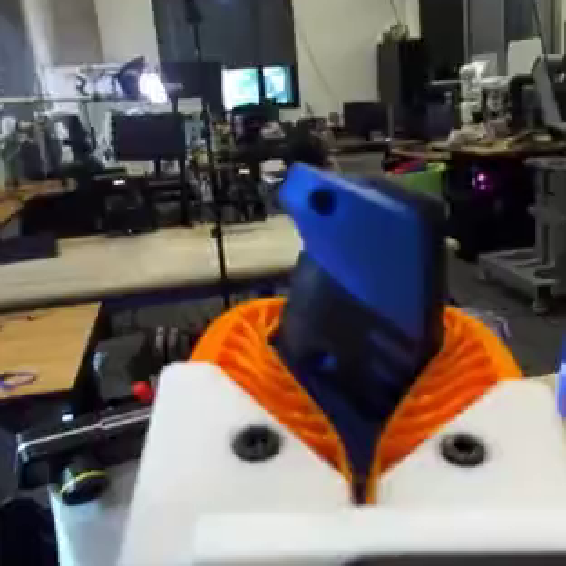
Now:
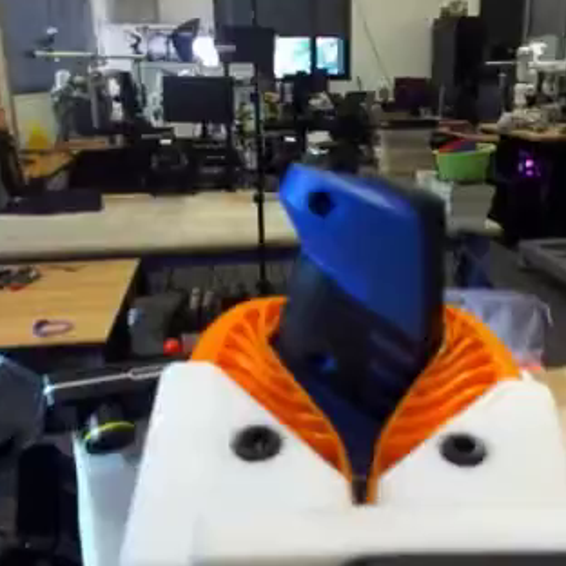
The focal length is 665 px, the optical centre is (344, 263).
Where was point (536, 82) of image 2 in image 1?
[480, 99]
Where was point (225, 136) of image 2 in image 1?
[179, 172]
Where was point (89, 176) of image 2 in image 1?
[43, 222]
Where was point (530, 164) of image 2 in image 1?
[482, 178]
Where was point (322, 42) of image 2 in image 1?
[268, 72]
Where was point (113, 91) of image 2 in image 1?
[61, 134]
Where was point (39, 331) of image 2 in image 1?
[2, 384]
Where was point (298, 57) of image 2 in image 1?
[246, 88]
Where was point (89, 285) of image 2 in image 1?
[51, 333]
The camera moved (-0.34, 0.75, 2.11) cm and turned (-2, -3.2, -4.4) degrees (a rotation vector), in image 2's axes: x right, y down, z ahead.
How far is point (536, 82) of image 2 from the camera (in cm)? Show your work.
Same point in image 1: (480, 99)
Lens distortion: small
Without the rotation = (480, 99) rotated by (2, 3.2, 4.4) degrees = (534, 84)
Parallax in x = 534 − 536 = -2 px, too small to triangulate
Estimated depth ≈ 416.3 cm
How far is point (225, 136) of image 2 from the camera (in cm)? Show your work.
Same point in image 1: (179, 172)
Lens distortion: small
Without the rotation = (179, 172) rotated by (2, 3.2, 4.4) degrees = (225, 139)
Parallax in y = 139 − 136 = 3 px, too small to triangulate
Estimated depth ≈ 365.8 cm
